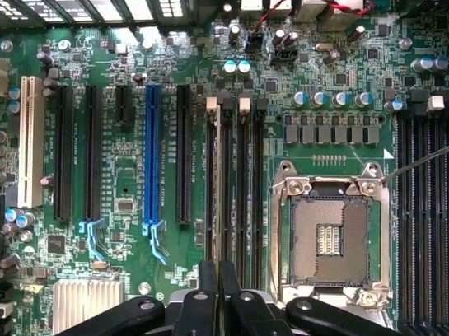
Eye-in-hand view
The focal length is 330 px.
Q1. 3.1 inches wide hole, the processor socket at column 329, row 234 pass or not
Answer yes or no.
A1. Yes

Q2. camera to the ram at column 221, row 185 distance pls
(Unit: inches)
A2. 8.5 inches

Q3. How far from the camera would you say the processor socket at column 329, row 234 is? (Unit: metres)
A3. 0.211 metres

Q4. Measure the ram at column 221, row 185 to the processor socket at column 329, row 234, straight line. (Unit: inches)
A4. 3.0 inches

